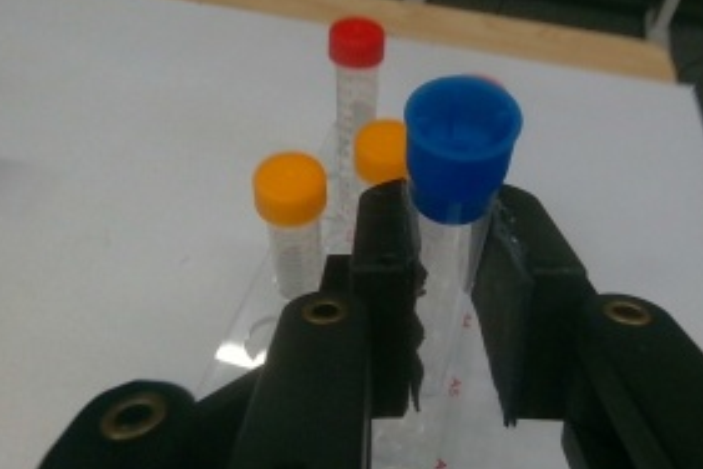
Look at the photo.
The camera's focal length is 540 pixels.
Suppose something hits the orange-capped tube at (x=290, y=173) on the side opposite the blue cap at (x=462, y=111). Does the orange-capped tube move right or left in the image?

right

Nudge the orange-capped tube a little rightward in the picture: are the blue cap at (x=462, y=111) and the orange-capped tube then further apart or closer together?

closer together

